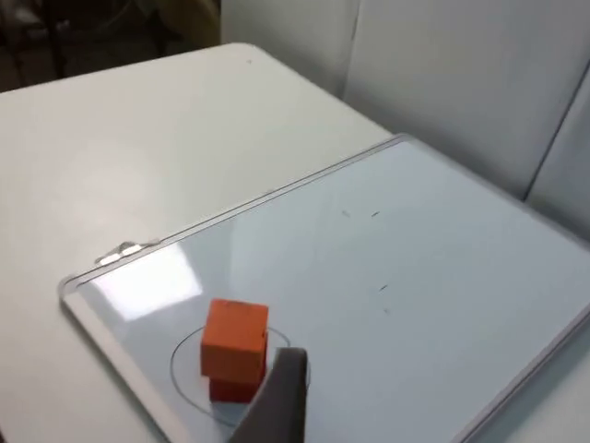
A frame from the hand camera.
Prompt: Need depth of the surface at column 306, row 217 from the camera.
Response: It's about 0.745 metres away.

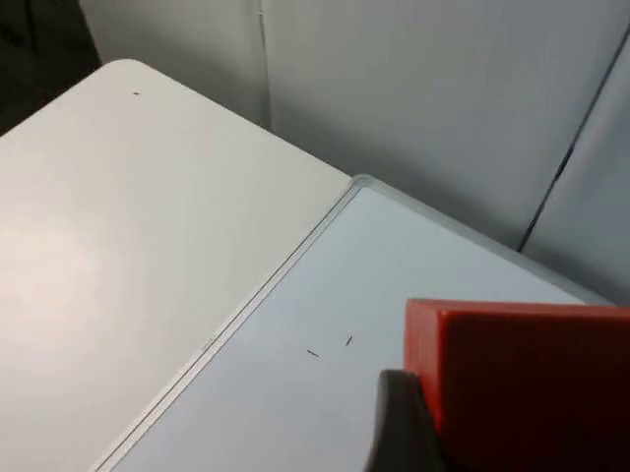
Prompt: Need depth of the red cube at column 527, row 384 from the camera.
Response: It's about 0.100 metres away.

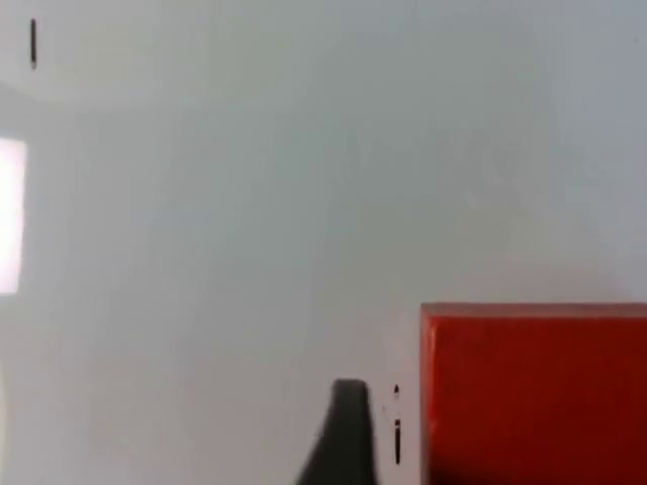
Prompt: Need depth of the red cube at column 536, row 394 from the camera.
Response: It's about 0.105 metres away.

